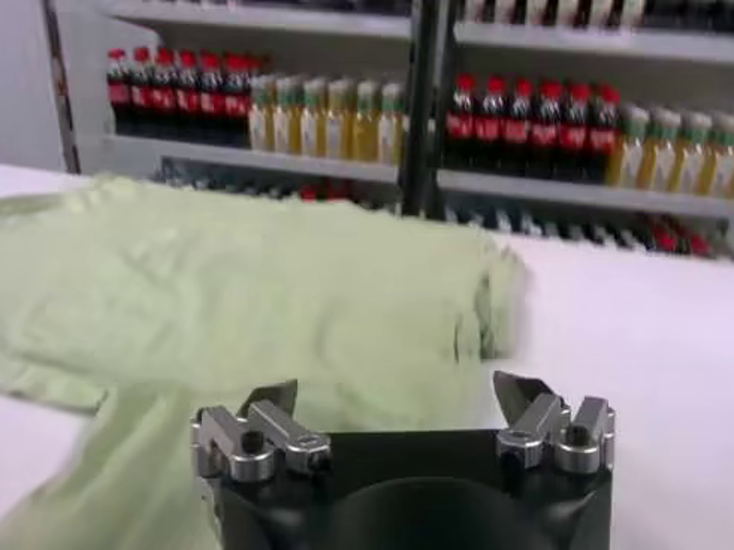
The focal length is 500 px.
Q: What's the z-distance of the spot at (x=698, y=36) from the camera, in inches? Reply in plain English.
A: The image puts the spot at (x=698, y=36) at a depth of 43.6 inches.
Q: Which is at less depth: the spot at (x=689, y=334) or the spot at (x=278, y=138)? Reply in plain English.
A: The spot at (x=689, y=334) and the spot at (x=278, y=138) differ in depth, and the closer of them is the spot at (x=689, y=334).
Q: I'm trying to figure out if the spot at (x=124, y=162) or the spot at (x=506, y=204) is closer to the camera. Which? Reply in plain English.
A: Of the spot at (x=506, y=204) and the spot at (x=124, y=162), the one nearer the lens is the spot at (x=506, y=204).
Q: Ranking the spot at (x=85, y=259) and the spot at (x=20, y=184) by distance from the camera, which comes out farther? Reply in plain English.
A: Measured from the camera, the farther of the spot at (x=85, y=259) and the spot at (x=20, y=184) is the spot at (x=20, y=184).
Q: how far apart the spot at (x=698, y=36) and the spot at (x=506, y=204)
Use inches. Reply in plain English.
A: The Euclidean distance from the spot at (x=698, y=36) to the spot at (x=506, y=204) measures 24.5 inches.
